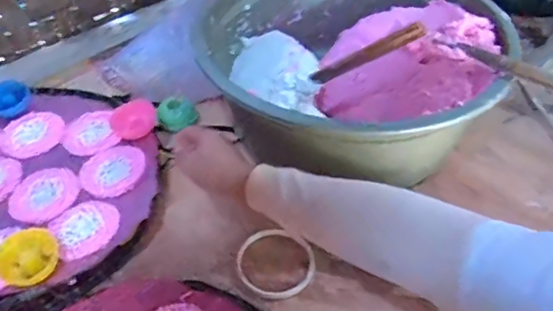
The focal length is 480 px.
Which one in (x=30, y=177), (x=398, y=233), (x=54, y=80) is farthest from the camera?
(x=54, y=80)

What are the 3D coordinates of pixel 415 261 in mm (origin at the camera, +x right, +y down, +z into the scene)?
(114, 86, 394)

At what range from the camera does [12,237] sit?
53.4cm

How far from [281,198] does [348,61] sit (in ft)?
0.744

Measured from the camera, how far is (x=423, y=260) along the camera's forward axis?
15.38 inches

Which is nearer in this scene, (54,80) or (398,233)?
(398,233)

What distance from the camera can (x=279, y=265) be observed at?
0.575 metres

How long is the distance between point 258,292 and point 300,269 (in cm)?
5.7

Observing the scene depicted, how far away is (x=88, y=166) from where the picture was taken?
64.1 centimetres

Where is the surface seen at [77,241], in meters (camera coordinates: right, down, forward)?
(-0.216, 0.094, 0.544)

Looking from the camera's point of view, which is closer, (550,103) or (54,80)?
(550,103)

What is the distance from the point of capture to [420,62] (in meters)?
0.618

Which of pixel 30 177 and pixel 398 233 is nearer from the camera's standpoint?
pixel 398 233

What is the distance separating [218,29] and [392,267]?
44.1cm

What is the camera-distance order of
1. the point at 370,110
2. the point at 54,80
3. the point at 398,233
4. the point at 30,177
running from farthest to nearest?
1. the point at 54,80
2. the point at 370,110
3. the point at 30,177
4. the point at 398,233

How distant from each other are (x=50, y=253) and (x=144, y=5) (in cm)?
67.2

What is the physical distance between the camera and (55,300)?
54.1 centimetres

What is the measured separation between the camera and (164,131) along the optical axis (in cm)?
72.9

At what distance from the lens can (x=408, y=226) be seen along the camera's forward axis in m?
0.405

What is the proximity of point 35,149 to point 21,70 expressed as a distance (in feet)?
0.933

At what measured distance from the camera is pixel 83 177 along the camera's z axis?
0.629 meters

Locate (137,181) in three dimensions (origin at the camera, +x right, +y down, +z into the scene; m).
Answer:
(-0.172, 0.031, 0.614)

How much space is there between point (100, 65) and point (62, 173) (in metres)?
0.283
